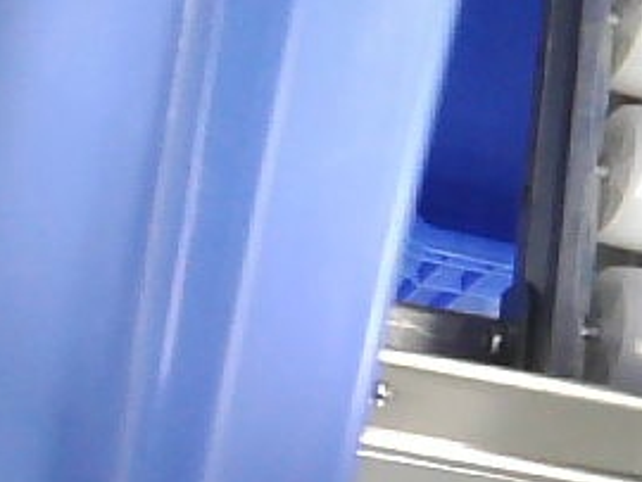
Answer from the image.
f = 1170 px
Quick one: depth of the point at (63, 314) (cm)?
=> 18 cm.
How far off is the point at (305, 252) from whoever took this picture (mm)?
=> 105 mm.
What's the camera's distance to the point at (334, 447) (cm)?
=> 10 cm.
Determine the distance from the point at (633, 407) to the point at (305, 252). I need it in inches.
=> 7 in.
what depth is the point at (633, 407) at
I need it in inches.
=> 10 in.
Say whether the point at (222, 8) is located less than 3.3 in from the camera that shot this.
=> No.
